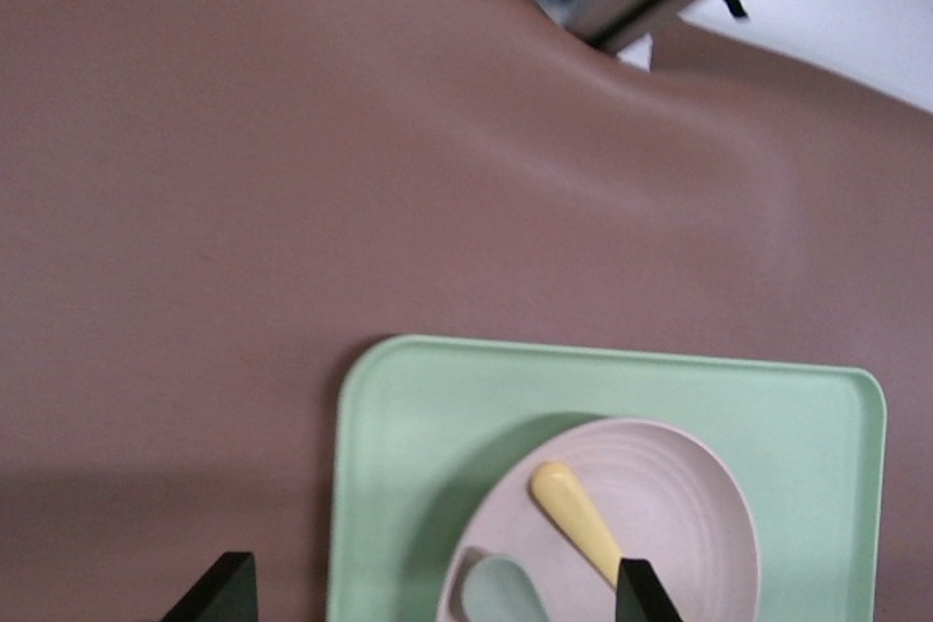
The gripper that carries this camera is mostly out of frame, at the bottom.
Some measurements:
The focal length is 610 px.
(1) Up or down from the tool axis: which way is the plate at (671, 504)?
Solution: down
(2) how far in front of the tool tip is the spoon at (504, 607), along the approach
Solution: 128 millimetres
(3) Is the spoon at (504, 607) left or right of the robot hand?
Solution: right
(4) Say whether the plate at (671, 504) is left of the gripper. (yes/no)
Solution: no
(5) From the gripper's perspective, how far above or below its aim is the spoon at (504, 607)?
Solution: 70 millimetres down
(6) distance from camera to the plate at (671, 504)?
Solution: 339 millimetres
